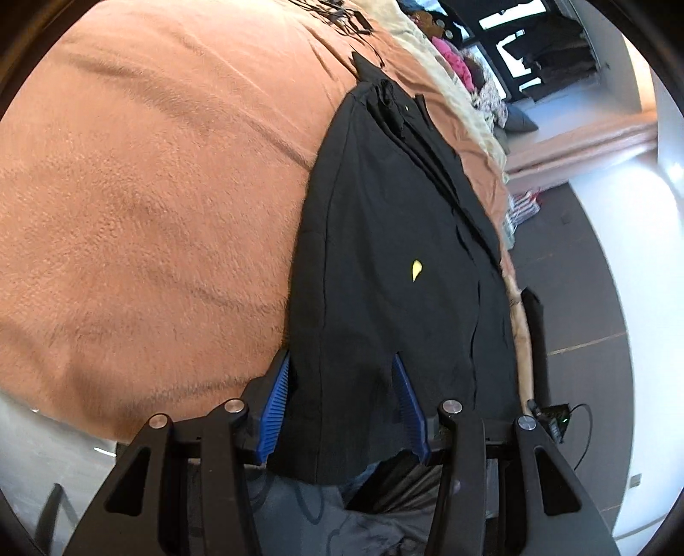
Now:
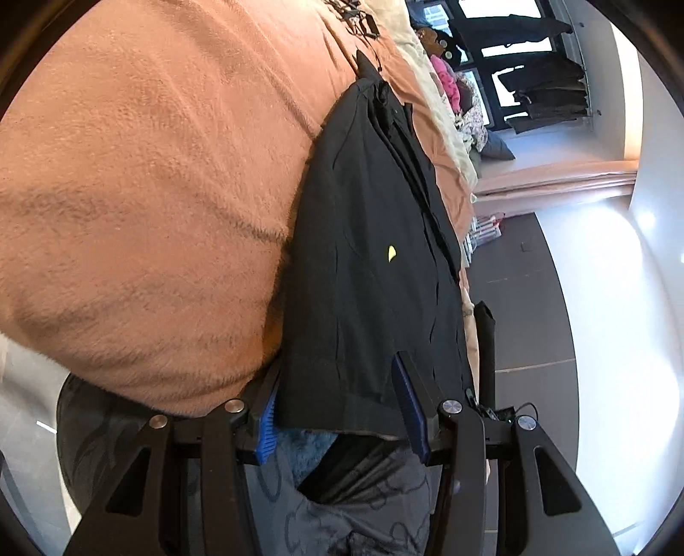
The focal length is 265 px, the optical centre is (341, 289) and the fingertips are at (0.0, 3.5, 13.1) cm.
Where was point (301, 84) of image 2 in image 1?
[290, 112]
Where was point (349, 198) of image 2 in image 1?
[354, 227]
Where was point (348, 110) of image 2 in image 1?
[341, 127]
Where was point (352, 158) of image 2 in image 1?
[351, 180]
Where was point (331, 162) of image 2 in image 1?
[329, 192]
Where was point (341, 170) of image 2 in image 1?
[341, 197]
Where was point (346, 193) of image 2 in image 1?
[350, 223]
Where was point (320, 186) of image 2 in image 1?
[318, 225]
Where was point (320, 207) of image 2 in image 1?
[321, 251]
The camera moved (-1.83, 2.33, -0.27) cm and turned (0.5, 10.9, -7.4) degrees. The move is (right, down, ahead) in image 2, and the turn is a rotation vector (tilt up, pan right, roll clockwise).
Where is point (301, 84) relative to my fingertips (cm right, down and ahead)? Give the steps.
Match in image 1: (290, 112)
Lens distortion: too large to triangulate
Estimated depth ≈ 15.3 cm
Right of the camera ≈ -3.0 cm
Down from the camera ≈ -15.4 cm
Offset = (right, down, depth) − fingertips = (-3.0, -15.4, 15.3) − (0.0, 3.5, 13.1) = (-3.0, -18.9, 2.2) cm
If I closed now, would that point be between the fingertips? no
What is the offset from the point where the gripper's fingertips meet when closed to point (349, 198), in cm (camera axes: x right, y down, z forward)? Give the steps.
Match in image 1: (354, 227)
Lens distortion: too large to triangulate
Estimated depth ≈ 16.0 cm
Right of the camera ≈ 0.5 cm
Down from the camera ≈ -5.8 cm
Offset = (right, down, depth) − fingertips = (0.5, -5.8, 16.0) − (0.0, 3.5, 13.1) = (0.5, -9.3, 2.9) cm
If I closed now, would that point be between the fingertips? no
